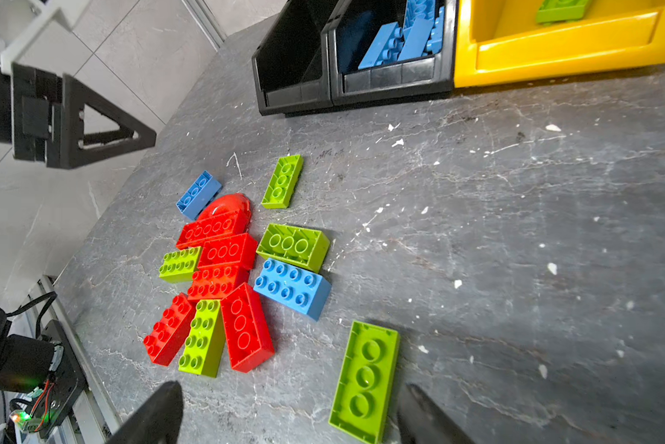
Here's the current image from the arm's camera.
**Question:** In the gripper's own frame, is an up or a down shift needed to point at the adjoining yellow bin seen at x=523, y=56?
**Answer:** up

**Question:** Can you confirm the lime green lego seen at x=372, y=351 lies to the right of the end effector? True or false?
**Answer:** true

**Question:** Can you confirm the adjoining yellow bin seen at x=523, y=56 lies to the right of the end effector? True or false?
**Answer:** true

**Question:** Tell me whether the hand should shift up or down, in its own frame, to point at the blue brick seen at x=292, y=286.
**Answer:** down

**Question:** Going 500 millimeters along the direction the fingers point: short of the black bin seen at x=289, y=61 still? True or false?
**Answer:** false

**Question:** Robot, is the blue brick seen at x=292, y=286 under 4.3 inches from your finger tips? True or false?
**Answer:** false

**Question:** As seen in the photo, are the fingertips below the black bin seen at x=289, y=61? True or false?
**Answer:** true

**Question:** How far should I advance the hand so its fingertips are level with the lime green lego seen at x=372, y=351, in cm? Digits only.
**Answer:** 7.7

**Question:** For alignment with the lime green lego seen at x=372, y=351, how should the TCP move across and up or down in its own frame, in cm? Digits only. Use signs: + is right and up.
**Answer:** [5.7, -6.8]

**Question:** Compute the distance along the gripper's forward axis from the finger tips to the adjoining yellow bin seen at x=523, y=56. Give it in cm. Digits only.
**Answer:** 17.5

